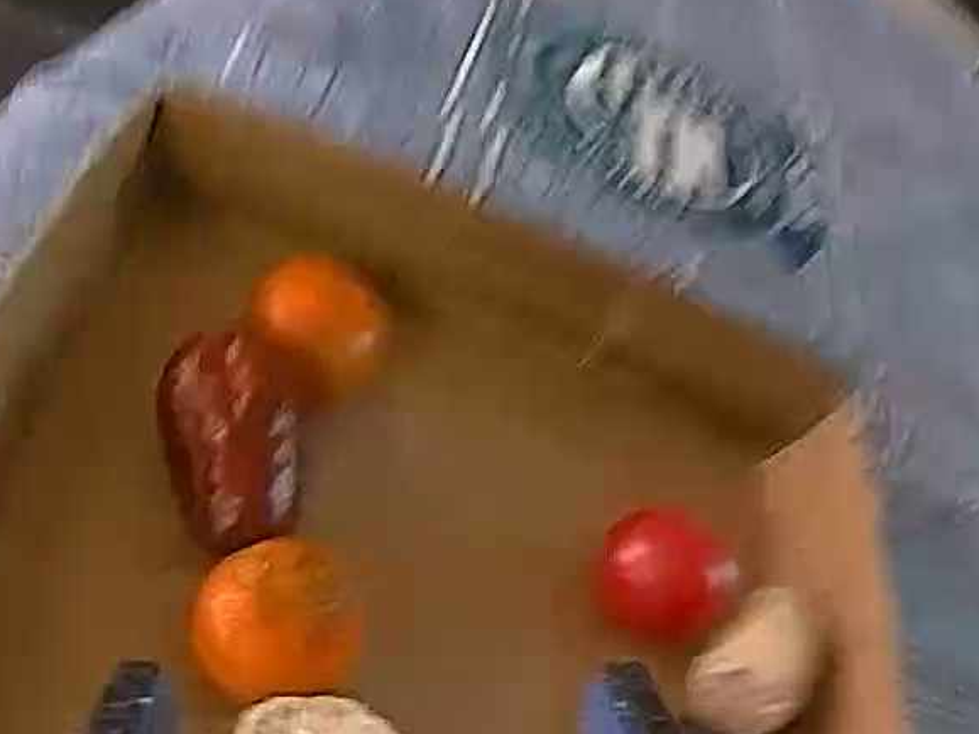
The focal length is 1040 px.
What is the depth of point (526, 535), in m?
0.243
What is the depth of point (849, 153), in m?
0.456
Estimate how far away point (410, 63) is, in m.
0.354
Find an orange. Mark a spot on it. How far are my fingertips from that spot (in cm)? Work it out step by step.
Where the fingertips would meet: pixel (381, 687), depth ≈ 13.1 cm
Orange: pixel (269, 616), depth ≈ 17.7 cm
Ahead = object depth - fingertip depth = 17.7 - 13.1 = 4.6 cm
Right of the fingertips ≈ -2.0 cm
Down from the fingertips ≈ 0.0 cm
Straight-line distance = √(ahead² + right² + down²) = √(4.6² + (-2.0)² + 0.0²) = 5.0 cm
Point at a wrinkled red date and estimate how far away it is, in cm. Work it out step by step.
Location: (232, 425)
Opposite edges: (164, 450), (297, 429)
Apparent span = √((297 - 164)² + (450 - 429)²) = 135 px
True span ≈ 2.7 cm
Depth = focal length × true span / apparent span = 1040 × 2.7 / 135 = 20.8 cm
